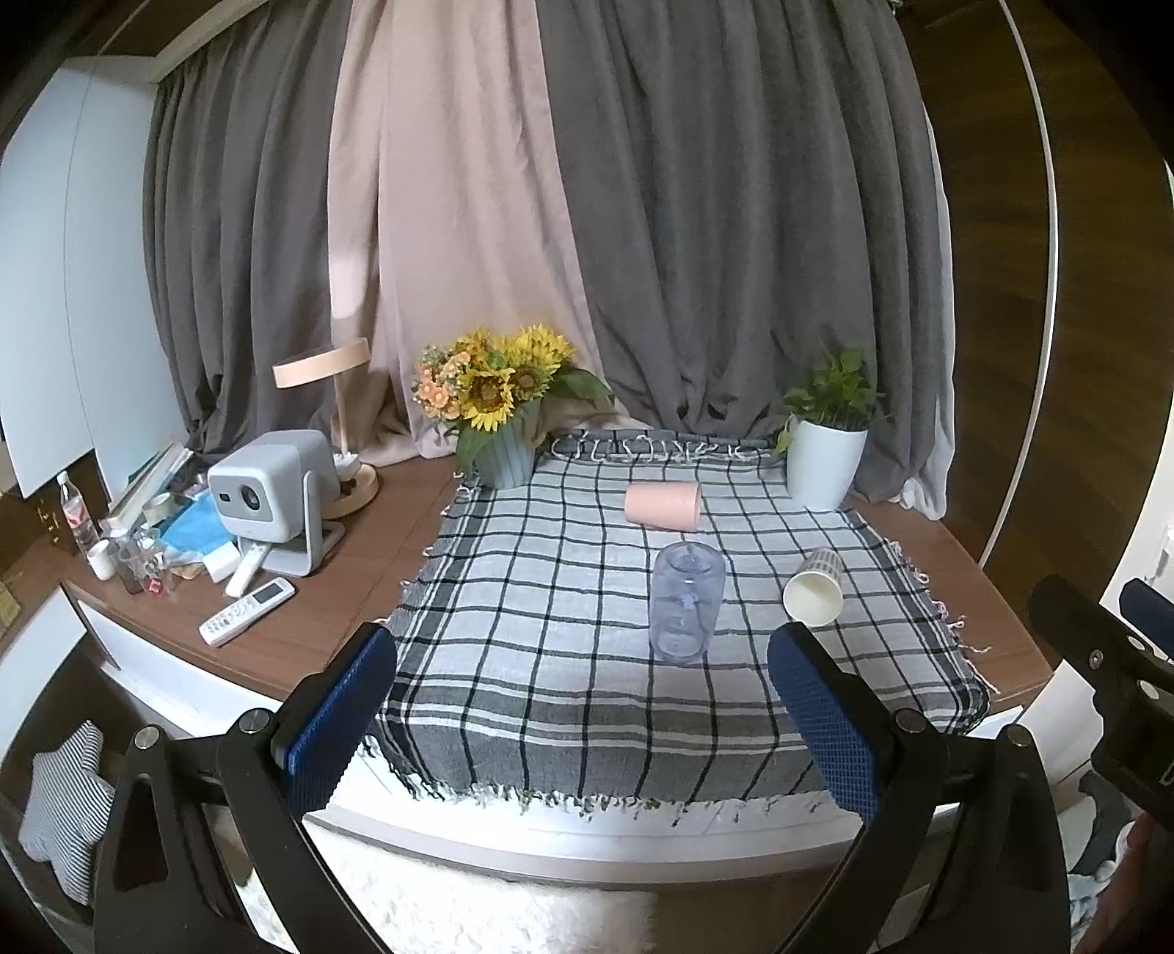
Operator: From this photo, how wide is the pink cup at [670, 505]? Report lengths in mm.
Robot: Approximately 67 mm
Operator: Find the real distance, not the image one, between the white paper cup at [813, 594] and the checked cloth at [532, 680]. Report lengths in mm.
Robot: Approximately 329 mm
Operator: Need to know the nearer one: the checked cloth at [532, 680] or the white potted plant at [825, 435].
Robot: The checked cloth
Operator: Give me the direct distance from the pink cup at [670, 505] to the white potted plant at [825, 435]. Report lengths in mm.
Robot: Approximately 277 mm
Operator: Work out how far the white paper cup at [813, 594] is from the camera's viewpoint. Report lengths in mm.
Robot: Approximately 466 mm
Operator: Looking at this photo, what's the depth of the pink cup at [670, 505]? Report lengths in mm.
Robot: Approximately 635 mm
